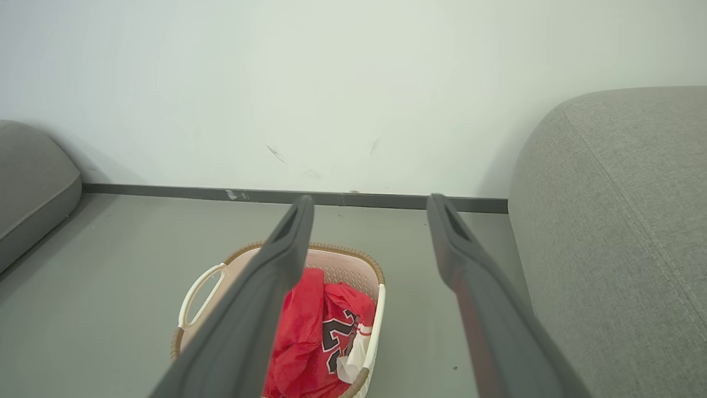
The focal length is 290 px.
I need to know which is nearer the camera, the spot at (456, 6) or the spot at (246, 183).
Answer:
I'd say the spot at (456, 6).
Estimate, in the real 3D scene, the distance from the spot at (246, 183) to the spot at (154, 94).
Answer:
approx 30.9 cm
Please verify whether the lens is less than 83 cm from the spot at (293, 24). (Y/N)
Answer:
Y
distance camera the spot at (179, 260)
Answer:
It's about 74.0 cm away.
